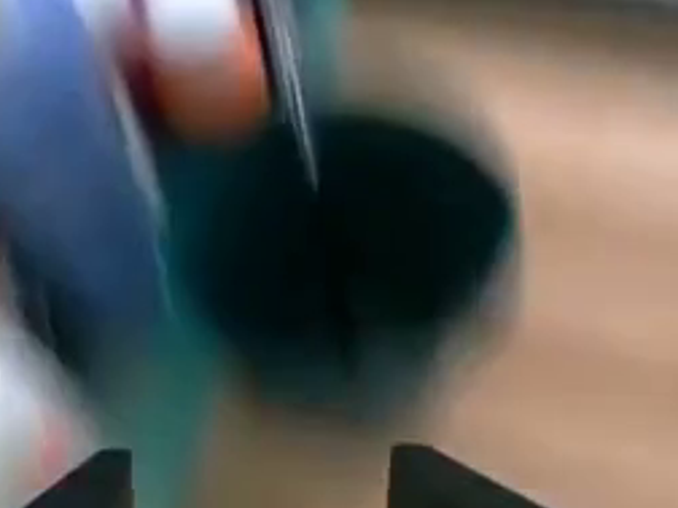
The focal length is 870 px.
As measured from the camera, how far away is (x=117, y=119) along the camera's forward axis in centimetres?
21.5

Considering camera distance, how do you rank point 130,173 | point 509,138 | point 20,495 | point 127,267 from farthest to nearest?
point 509,138 > point 127,267 > point 130,173 > point 20,495

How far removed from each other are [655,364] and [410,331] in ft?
0.427

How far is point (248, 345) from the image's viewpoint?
7.88 inches

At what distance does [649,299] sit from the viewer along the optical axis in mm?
307

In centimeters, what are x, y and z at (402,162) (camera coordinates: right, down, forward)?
(1.4, -2.2, 21.9)

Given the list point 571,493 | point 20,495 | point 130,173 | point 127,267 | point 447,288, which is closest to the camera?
point 20,495

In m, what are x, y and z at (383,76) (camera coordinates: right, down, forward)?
(0.015, -0.068, 0.351)

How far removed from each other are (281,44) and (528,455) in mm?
151

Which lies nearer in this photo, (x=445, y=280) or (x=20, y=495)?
(x=20, y=495)

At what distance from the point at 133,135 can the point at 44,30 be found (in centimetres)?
4.7

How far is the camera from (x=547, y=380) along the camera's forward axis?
0.297 m

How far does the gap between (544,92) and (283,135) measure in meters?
0.150

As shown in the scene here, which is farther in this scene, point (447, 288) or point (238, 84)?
point (238, 84)

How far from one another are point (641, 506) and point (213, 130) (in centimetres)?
17.5

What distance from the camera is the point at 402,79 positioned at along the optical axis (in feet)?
1.148

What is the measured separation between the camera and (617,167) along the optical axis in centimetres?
32.9

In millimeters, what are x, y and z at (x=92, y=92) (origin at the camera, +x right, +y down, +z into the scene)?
(-58, -38, 202)

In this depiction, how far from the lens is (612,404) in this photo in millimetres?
293

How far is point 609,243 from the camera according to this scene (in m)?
0.317

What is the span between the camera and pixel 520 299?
1.014ft

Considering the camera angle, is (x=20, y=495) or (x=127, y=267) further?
(x=127, y=267)

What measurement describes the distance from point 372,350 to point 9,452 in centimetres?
8.3
